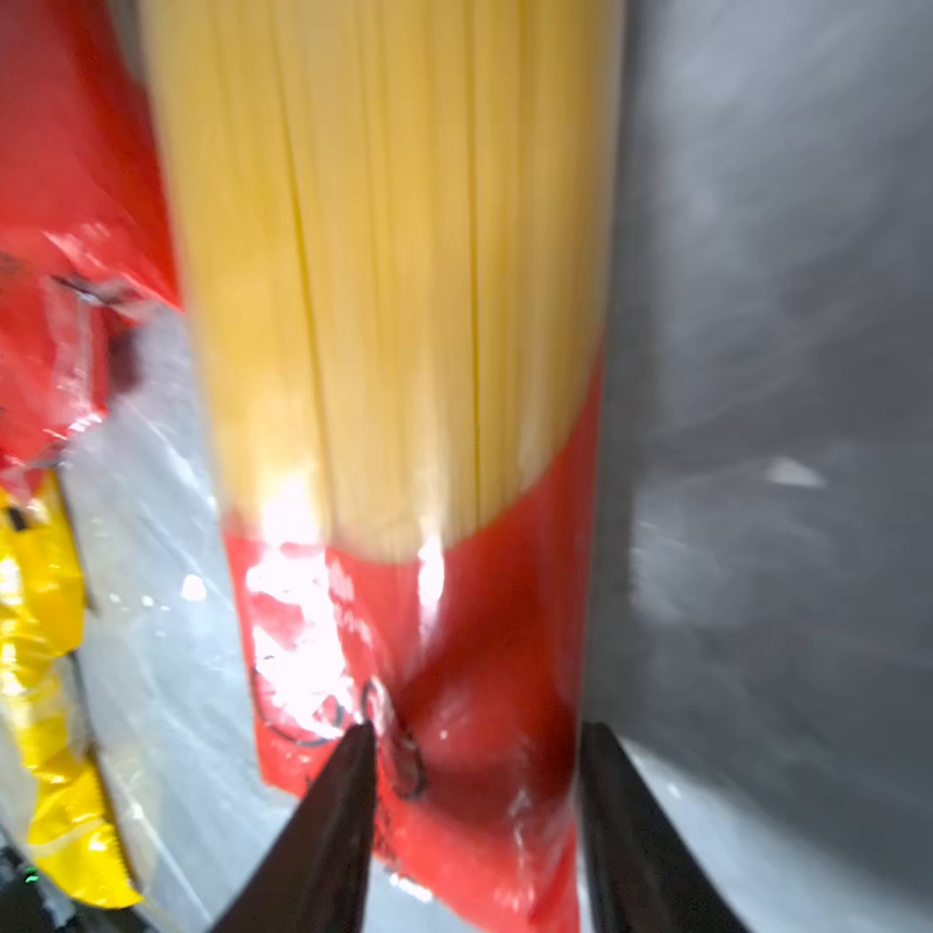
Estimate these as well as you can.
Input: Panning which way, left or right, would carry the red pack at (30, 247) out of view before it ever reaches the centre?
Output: Right.
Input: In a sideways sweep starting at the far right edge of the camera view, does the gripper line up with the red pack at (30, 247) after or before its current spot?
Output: After.
